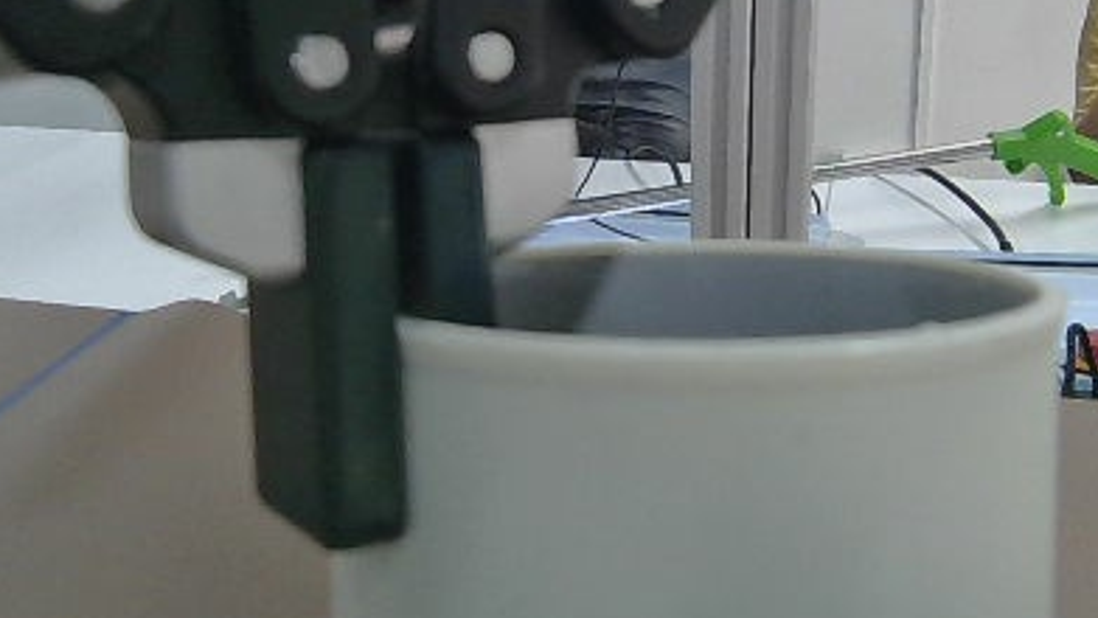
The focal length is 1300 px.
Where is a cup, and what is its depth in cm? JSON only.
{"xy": [714, 585], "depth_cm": 12.2}
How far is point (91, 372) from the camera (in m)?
0.752
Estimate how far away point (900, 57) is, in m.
2.562
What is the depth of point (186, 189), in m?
0.131
